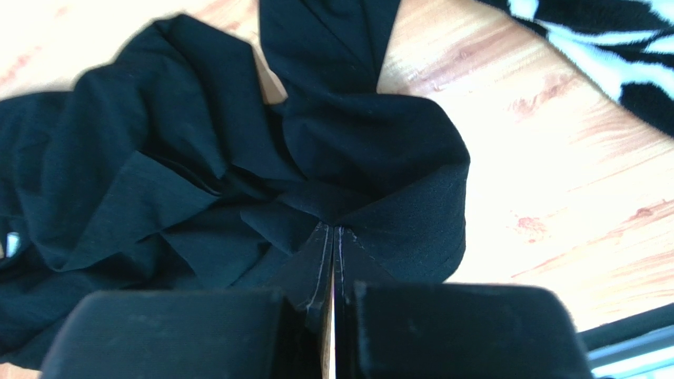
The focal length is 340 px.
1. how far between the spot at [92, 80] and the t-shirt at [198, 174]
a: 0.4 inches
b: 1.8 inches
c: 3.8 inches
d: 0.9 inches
c
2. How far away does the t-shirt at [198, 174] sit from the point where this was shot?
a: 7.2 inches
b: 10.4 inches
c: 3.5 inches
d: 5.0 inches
b
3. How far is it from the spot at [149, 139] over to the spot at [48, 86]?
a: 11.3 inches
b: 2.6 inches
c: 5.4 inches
c
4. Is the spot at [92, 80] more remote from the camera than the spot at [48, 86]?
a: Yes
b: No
b
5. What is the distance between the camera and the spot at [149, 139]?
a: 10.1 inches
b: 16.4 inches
a
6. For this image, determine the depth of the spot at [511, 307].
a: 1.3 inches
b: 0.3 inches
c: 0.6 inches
a
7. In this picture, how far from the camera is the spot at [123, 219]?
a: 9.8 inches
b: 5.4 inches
a
